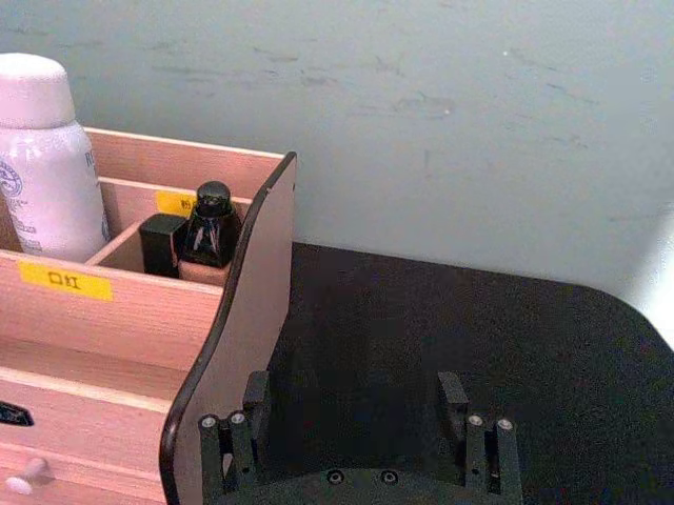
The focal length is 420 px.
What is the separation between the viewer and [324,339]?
1.079 ft

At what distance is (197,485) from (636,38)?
1.392ft

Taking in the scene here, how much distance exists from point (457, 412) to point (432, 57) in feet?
0.992

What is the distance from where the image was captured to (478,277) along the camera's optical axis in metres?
0.423

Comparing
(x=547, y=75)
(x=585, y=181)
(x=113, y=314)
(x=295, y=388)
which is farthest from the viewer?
(x=585, y=181)

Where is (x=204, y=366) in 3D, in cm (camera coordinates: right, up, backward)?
(-5.3, -4.6, -16.8)

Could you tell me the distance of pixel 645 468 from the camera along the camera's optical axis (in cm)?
26.1

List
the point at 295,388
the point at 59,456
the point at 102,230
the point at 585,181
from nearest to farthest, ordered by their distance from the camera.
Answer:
1. the point at 59,456
2. the point at 102,230
3. the point at 295,388
4. the point at 585,181

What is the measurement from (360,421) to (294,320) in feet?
0.346

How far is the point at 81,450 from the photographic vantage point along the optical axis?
0.180m

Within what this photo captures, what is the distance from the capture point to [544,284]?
0.423 meters

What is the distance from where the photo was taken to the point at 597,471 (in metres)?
0.255

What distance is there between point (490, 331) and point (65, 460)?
0.307 m

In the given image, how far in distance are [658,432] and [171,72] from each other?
48.7 cm

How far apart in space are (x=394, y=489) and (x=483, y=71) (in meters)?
0.343

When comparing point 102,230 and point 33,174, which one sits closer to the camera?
point 33,174

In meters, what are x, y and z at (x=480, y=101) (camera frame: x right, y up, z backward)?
(0.128, 0.132, -0.359)

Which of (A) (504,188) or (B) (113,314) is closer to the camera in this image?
(B) (113,314)

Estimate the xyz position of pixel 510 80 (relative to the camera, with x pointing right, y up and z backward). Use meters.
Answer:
(0.148, 0.146, -0.347)

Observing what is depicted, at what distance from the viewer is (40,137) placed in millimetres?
195

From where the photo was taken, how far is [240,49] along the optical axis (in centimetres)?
36.4

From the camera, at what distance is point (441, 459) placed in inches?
9.88
